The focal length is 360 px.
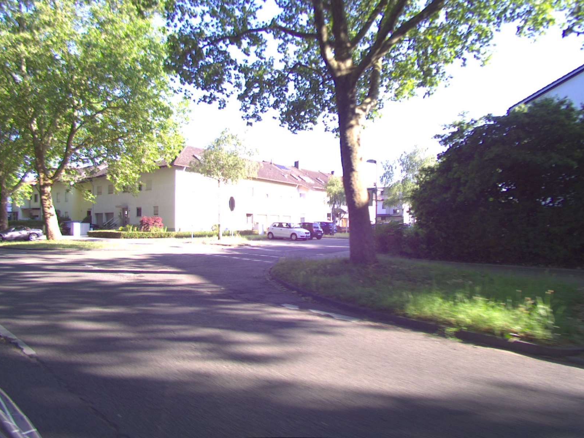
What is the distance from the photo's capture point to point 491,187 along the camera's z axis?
424 inches

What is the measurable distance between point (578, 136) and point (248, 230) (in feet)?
114

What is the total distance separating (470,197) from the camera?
11.0 metres

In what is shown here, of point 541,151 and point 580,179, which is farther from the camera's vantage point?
point 580,179

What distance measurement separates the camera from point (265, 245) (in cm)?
2446

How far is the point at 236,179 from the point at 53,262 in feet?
38.6

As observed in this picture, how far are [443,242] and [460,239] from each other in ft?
2.69

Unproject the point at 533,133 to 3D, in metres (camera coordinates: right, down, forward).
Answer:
(7.22, -2.49, 10.94)

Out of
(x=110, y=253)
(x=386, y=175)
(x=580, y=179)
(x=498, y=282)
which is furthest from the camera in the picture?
(x=386, y=175)

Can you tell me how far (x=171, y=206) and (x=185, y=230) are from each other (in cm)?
263

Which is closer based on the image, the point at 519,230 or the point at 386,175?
the point at 519,230

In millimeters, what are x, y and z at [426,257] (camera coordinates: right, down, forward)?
(5262, 1471, 14297)

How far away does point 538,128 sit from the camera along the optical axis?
1071 cm

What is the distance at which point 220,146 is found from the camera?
2259cm

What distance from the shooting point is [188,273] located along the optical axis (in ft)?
34.6

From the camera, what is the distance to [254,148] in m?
24.8

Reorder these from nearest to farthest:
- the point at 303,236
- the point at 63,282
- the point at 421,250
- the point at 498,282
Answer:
the point at 498,282 < the point at 63,282 < the point at 421,250 < the point at 303,236

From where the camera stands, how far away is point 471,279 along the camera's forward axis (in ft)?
26.8

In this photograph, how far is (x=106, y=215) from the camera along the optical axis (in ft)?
143

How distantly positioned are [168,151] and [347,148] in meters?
21.4

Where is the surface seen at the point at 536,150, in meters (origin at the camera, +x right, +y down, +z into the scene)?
(7.96, -2.18, 11.93)

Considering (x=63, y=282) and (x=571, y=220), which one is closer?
(x=63, y=282)

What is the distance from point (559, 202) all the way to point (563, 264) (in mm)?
2059
